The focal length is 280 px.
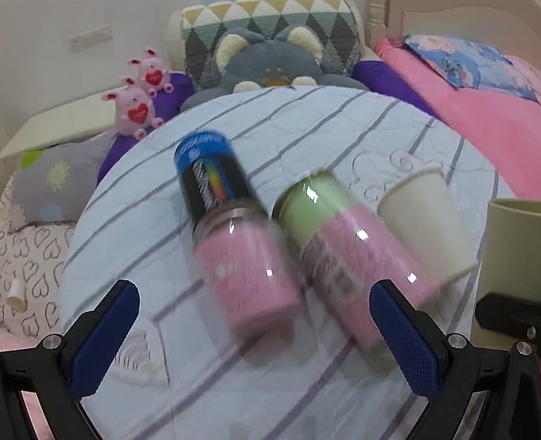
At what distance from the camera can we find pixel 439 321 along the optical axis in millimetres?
189

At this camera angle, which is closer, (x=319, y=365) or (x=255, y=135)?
(x=319, y=365)

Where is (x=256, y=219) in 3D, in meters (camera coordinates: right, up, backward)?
(-0.010, 0.000, -0.199)

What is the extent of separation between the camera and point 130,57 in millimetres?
998

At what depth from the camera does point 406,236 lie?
199mm

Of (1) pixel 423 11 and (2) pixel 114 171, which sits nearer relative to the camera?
(2) pixel 114 171

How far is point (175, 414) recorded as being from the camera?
156 millimetres

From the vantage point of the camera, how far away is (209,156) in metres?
0.236

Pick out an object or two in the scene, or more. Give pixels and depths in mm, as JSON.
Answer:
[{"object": "blue-lidded jar", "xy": [227, 221], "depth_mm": 193}, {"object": "white paper cup", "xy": [426, 226], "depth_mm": 187}, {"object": "green-lidded jar", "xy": [345, 253], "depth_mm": 175}]

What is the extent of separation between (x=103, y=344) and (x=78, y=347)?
1.4 centimetres

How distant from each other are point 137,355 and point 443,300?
0.254 meters

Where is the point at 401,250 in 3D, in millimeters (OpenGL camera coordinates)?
(88, -21, -173)

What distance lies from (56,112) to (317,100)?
1.427 meters

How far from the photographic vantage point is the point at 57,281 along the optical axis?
679 millimetres

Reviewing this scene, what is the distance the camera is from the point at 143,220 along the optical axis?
0.887ft

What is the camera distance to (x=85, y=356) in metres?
0.062

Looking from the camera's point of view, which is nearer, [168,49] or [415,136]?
[415,136]

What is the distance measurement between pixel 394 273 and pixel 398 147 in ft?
0.743
